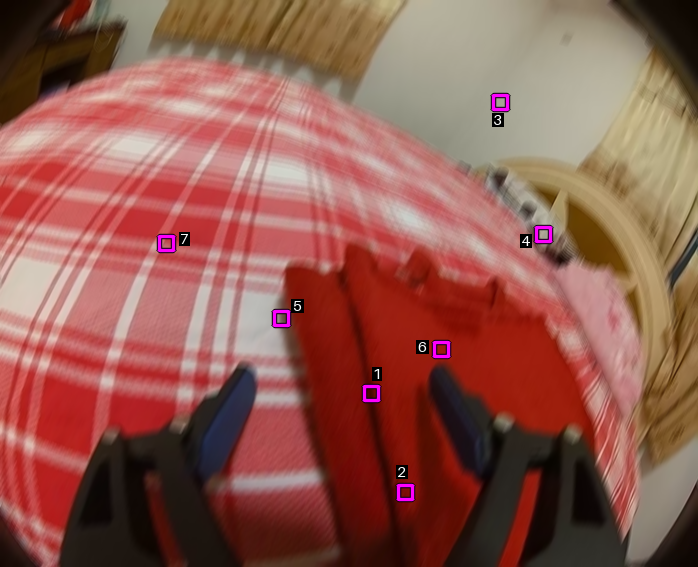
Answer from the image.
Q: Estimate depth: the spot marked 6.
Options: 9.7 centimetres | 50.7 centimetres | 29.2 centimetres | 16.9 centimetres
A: 16.9 centimetres
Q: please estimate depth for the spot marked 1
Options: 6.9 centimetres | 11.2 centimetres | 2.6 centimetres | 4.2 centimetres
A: 11.2 centimetres
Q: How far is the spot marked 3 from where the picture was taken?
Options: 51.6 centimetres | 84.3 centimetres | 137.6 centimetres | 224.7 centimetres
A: 137.6 centimetres
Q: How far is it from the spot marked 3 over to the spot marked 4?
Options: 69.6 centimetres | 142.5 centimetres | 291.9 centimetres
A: 142.5 centimetres
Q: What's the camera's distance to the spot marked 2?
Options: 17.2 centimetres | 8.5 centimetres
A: 8.5 centimetres
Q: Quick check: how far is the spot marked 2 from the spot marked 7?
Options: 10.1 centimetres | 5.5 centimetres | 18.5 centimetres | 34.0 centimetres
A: 18.5 centimetres
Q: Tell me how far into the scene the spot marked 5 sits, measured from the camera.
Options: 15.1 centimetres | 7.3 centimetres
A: 15.1 centimetres
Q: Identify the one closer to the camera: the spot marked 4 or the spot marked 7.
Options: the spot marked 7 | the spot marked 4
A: the spot marked 7
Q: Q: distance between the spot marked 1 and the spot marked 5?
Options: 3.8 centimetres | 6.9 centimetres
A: 6.9 centimetres
